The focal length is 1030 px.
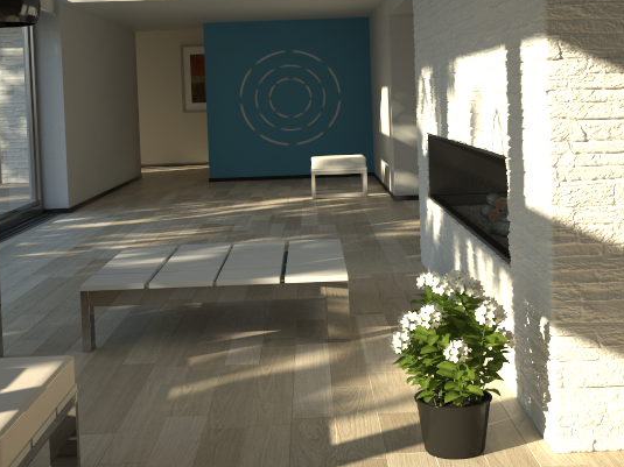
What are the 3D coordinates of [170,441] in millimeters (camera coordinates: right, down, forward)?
(-467, 686, 3512)

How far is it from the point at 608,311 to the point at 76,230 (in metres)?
6.94

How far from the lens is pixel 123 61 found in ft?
46.7

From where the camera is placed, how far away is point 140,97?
58.9 feet

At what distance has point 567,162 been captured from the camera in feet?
10.3

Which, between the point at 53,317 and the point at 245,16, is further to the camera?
the point at 245,16

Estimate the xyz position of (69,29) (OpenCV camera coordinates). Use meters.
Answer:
(-2.62, -2.20, 11.05)

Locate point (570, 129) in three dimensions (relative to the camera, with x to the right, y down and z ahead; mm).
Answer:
(788, -315, 3121)

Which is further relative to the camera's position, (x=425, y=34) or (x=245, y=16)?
(x=245, y=16)

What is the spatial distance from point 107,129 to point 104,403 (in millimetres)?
9470

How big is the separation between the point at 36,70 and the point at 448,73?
6617mm

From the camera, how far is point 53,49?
1068 centimetres

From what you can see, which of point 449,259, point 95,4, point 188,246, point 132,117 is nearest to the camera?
point 449,259

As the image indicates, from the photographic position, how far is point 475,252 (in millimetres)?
4595

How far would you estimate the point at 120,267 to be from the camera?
5.25m

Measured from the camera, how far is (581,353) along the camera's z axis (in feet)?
10.5

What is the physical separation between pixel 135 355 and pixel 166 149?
13642 millimetres

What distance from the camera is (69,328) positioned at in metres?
5.30

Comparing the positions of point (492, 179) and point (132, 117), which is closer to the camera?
point (492, 179)

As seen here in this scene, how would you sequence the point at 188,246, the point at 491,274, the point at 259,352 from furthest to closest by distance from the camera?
the point at 188,246 → the point at 259,352 → the point at 491,274

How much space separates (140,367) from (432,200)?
2428 millimetres

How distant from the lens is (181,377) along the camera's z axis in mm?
4299

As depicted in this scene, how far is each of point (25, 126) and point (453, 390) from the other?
26.5ft
